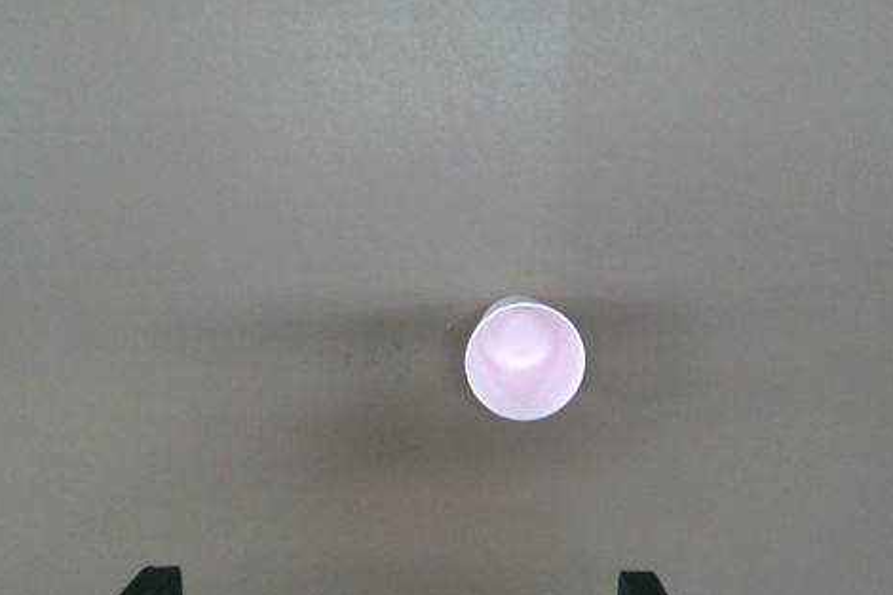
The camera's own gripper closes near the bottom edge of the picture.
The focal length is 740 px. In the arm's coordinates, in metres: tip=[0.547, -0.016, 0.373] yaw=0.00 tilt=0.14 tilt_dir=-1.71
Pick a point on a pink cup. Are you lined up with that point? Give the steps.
Pink cup: at (527, 348)
Spot straight below the gripper: (445, 277)
Offset right in the picture ≈ 0.058 m
Offset up in the picture ≈ -0.051 m
Picture right, in the arm's axes = (cos(yaw), sin(yaw)) = (cos(0.00), sin(0.00)) = (1.000, 0.000)
Picture up, in the arm's axes = (-sin(yaw), cos(yaw)) = (0.000, 1.000)
Move = offset right × picture right + offset up × picture up = 0.058 × (1.000, 0.000) + (-0.051) × (0.000, 1.000) = (0.058, -0.051) m
Target = tip + move = (0.547, -0.016) + (0.058, -0.051) = (0.605, -0.067) m
Distance to move = √(0.058² + (-0.051)²) = 0.077 m
Lined up (within 0.02 m)? 0.077 ≥ 0.02, so no
